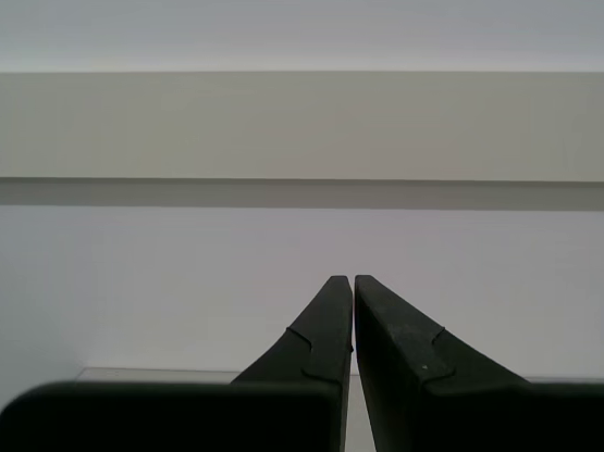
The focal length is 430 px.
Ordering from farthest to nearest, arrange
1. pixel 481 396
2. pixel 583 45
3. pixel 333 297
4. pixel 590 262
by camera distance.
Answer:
pixel 590 262 > pixel 583 45 > pixel 333 297 > pixel 481 396

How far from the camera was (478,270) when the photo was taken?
0.55 metres

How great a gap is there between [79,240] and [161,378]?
0.22 meters

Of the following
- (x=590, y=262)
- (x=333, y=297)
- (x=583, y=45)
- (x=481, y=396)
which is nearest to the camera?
(x=481, y=396)

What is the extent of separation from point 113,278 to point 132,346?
10.4cm

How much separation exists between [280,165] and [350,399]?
1.039 ft

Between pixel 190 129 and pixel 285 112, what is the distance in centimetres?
10.5

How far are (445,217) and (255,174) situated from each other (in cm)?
24.2

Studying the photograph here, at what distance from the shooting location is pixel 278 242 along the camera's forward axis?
21.75 inches

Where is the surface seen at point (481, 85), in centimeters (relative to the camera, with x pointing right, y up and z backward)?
(18.8, 14.8, -44.6)

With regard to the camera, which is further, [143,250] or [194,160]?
[143,250]

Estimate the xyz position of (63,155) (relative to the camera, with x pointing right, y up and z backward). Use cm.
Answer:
(-26.7, 7.9, -48.3)

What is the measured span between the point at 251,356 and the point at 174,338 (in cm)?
11.0

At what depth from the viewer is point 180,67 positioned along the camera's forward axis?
47.5 centimetres

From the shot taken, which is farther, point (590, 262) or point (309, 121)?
point (590, 262)

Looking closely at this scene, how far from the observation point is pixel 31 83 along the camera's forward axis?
1.503ft

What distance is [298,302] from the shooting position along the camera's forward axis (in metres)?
0.58

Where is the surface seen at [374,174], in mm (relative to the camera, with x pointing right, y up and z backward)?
(81, 57, -477)

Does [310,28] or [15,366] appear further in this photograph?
[15,366]

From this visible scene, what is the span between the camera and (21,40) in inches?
18.62

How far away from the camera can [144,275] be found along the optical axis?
57.2cm

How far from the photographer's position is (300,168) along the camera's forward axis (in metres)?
0.48

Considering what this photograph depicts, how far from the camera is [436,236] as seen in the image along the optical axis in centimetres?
54.3
